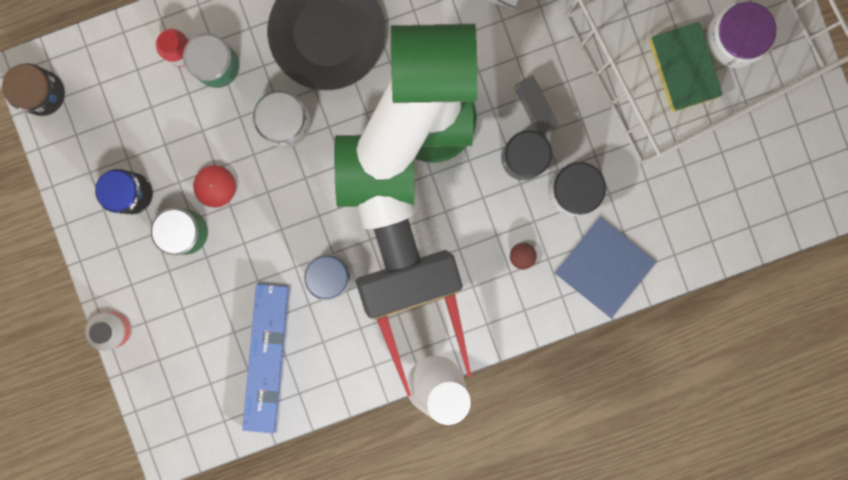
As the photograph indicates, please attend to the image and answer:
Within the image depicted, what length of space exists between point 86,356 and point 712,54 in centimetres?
142.9

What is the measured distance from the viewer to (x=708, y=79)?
2455mm

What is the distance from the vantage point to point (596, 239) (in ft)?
8.16

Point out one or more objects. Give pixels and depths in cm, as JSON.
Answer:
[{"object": "can", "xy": [577, 189], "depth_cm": 238.2}, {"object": "box", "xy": [265, 358], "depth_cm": 245.7}]

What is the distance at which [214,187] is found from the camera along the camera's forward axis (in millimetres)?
2435

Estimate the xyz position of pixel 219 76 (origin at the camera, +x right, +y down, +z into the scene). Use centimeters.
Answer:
(-28.3, -22.6, 237.4)

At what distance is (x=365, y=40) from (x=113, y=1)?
0.97 metres

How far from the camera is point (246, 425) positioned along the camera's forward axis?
2.46 m

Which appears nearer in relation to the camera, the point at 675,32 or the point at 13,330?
the point at 675,32

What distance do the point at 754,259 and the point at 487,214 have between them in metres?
0.39

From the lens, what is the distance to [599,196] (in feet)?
7.82

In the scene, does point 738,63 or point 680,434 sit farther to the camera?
point 680,434

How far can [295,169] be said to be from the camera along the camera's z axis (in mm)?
2493

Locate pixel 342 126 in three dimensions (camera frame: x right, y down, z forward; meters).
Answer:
(-0.118, -0.165, 2.493)

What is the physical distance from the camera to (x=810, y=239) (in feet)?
8.18

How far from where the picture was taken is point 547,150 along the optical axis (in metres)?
2.37

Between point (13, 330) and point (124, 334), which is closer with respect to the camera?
point (124, 334)

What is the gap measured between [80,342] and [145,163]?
0.90 meters
